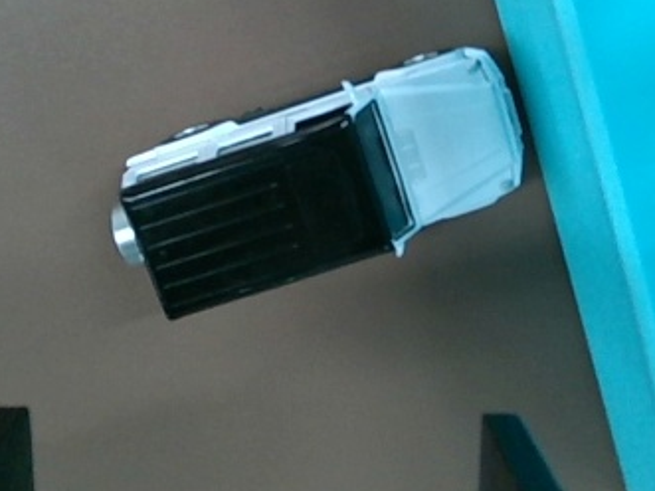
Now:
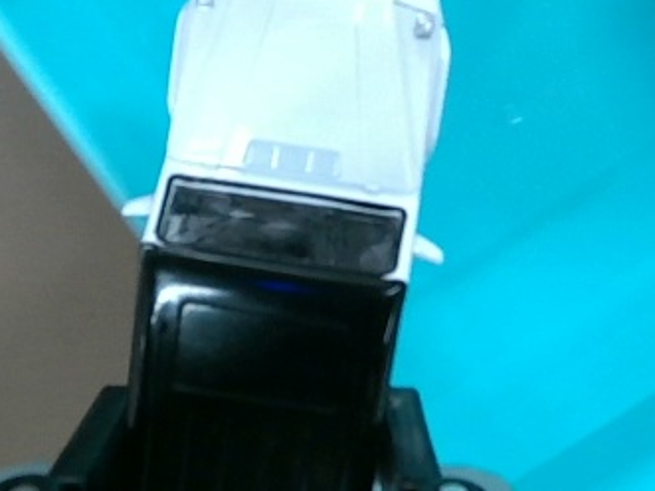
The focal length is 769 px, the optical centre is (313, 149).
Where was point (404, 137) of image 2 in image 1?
moved
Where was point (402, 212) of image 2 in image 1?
moved
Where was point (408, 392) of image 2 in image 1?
on the gripper
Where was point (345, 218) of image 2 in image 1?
moved
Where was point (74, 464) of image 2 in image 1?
on the gripper
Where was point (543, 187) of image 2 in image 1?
out of view
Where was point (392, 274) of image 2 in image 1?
moved
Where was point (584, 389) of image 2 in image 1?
out of view
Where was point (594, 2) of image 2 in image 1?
out of view
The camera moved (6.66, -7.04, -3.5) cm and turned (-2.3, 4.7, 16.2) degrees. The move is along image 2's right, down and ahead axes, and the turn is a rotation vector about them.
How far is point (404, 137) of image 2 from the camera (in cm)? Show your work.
In image 1: it moved, so can't triangulate
Depth by eye ≈ 13.1 cm
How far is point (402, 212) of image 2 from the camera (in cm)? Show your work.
In image 1: it moved, so can't triangulate
Depth by eye ≈ 12.9 cm
